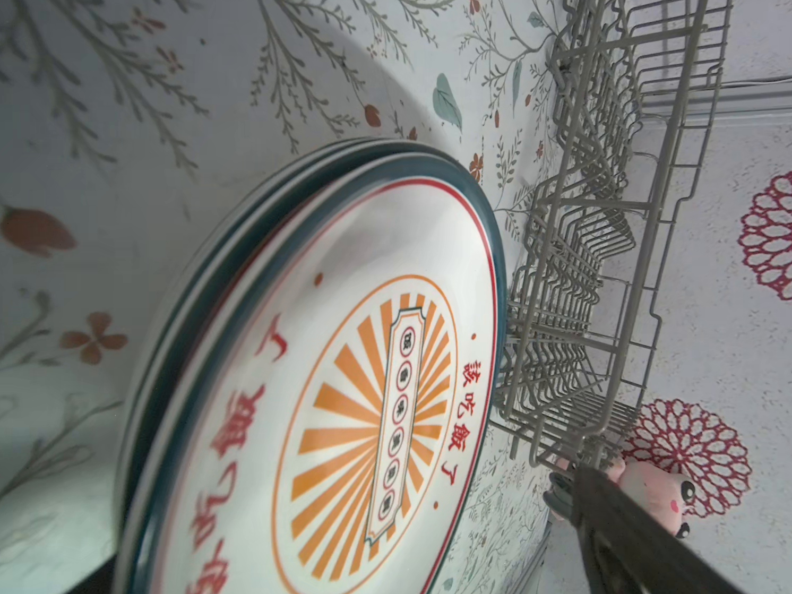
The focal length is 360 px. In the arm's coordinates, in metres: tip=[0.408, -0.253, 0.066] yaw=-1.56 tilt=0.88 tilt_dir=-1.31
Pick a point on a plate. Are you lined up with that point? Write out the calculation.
Plate: at (315, 452)
Spot straight below the gripper: (335, 430)
Offset right in the image ≈ -0.008 m
Offset up in the image ≈ -0.001 m
Image right, in the arm's axes = (cos(yaw), sin(yaw)) = (cos(-1.56), sin(-1.56)) = (0.011, -1.000)
Image up, in the arm's axes = (-sin(yaw), cos(yaw)) = (1.000, 0.011)
Move = offset right × image right + offset up × image up = -0.008 × (0.011, -1.000) + (-0.001) × (1.000, 0.011) = (-0.001, 0.008) m
Target = tip + move = (0.408, -0.253) + (-0.001, 0.008) = (0.407, -0.245) m
Length of the move = √((-0.001)² + 0.008²) = 0.008 m
Lined up (within 0.02 m)? 0.008 < 0.02, so yes
